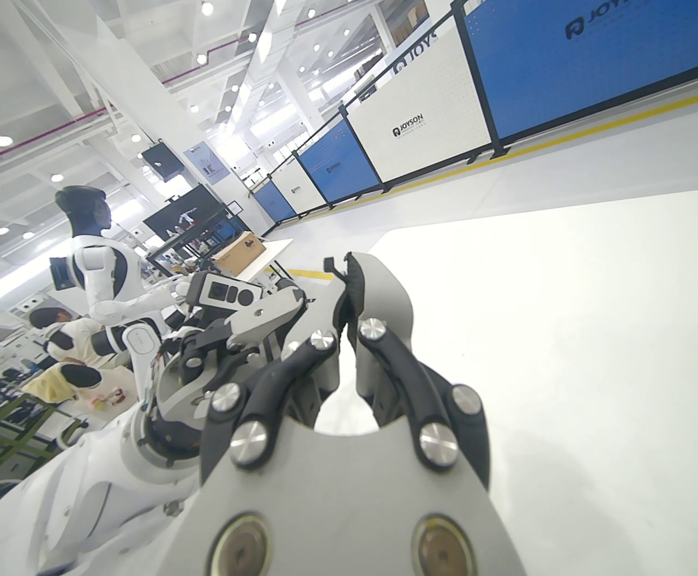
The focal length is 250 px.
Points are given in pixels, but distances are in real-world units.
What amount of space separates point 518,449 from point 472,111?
253.4 centimetres

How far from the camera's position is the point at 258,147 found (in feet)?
17.565

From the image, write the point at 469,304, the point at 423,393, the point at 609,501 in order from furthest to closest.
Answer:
1. the point at 469,304
2. the point at 609,501
3. the point at 423,393

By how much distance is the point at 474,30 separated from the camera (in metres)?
1.709

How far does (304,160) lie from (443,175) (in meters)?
2.173

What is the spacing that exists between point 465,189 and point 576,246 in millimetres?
1988

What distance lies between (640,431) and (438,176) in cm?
278.0

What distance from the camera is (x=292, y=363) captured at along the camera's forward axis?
0.078 metres

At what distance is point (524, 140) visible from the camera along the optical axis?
2139 millimetres

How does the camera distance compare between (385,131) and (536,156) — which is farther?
(385,131)

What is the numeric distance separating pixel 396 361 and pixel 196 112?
6326mm

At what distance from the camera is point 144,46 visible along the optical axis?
3427 mm

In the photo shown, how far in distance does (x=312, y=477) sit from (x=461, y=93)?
2.635 meters

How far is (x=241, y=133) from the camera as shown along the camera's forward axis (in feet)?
17.083

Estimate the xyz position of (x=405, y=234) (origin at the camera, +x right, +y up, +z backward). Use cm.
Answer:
(10.1, 9.2, -64.6)

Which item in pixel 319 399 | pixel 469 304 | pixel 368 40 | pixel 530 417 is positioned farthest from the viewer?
pixel 368 40

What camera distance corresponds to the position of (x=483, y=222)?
1.633 ft

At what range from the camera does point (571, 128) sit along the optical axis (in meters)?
1.851

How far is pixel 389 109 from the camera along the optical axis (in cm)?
247.6

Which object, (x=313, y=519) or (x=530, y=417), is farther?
(x=530, y=417)

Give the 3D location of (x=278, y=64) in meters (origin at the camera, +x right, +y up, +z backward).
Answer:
(-1.789, 4.128, -4.892)

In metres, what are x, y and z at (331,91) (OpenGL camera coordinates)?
(-0.784, 3.933, -5.365)

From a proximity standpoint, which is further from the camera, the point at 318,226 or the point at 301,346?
the point at 318,226
